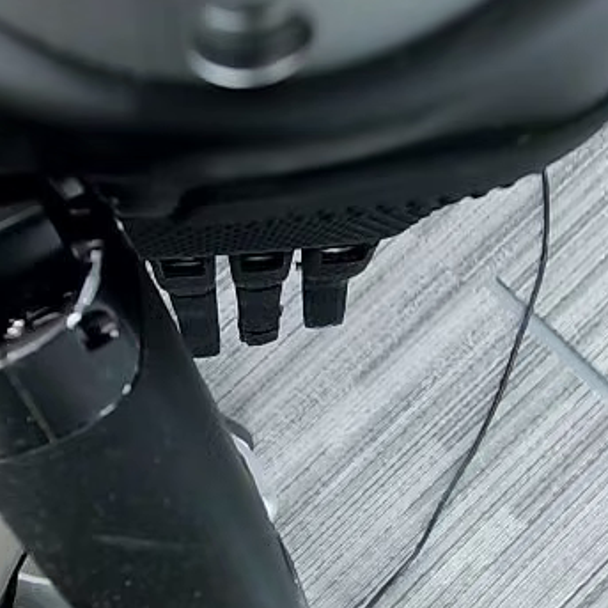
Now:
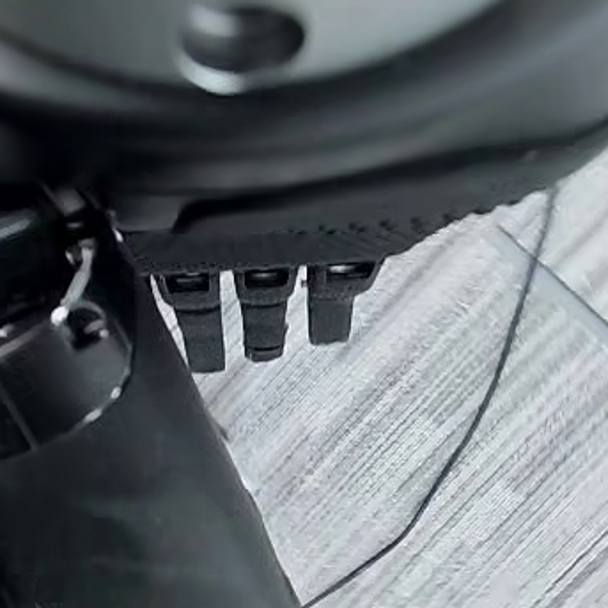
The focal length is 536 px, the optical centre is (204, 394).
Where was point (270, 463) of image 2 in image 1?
[288, 473]
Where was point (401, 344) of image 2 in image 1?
[414, 374]
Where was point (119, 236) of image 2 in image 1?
on the gripper
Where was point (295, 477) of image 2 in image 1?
[311, 488]
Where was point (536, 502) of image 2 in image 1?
[537, 530]
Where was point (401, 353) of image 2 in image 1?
[414, 381]
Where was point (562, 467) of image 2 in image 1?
[561, 498]
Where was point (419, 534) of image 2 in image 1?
[427, 553]
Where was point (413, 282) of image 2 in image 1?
[425, 321]
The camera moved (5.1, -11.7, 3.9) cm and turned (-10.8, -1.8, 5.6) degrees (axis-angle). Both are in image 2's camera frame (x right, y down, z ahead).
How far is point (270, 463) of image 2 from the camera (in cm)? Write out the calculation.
Same point in image 1: (288, 473)
Lens distortion: small
Corrected for the turn = (288, 473) rotated by (10.8, 1.8, -5.6) degrees = (307, 362)
Shift in y = 362 - 463 = -101 px
Pixels from centre = 362 - 394 = -32 px
Depth = (focal length * move down - pixels from centre * move ahead) / shift = (536 * (-11.7) - (-32) * 3.9) / (-101) = (-6271.2 - (-124.8)) / (-101) = -6146.4 / (-101) = 60.9 cm
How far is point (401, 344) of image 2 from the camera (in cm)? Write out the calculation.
Same point in image 1: (414, 374)
Lens distortion: small
Corrected for the turn = (414, 374) rotated by (10.8, 1.8, -5.6) degrees = (432, 248)
Shift in y = 248 - 344 = -96 px
Pixels from centre = 248 - 394 = -146 px
Depth = (focal length * move down - pixels from centre * move ahead) / shift = (536 * (-11.7) - (-146) * 3.9) / (-96) = (-6271.2 - (-569.4)) / (-96) = -5701.8 / (-96) = 59.4 cm
